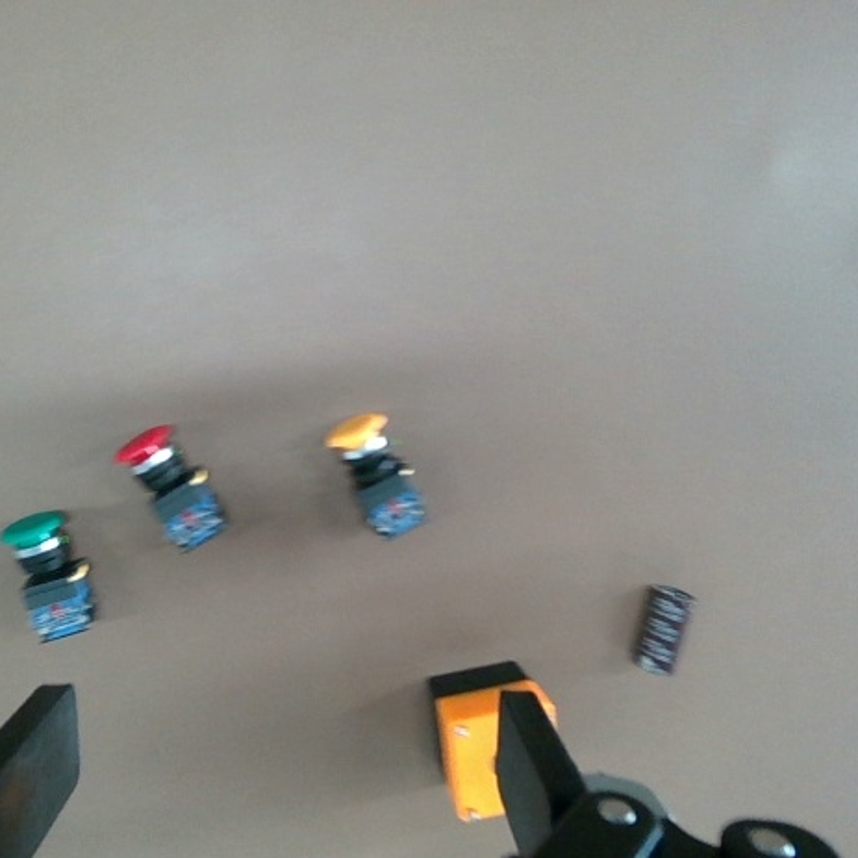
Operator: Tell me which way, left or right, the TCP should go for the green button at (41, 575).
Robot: The answer is left.
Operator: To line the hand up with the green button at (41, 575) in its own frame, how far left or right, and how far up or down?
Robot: It's 7.2 inches to the left and 2.3 inches down in the gripper's frame.
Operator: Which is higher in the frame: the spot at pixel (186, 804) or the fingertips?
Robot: The fingertips are higher in the frame.
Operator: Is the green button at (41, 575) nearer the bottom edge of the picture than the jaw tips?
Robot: No.
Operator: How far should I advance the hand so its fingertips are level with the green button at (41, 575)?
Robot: The green button at (41, 575): 11.7 inches.
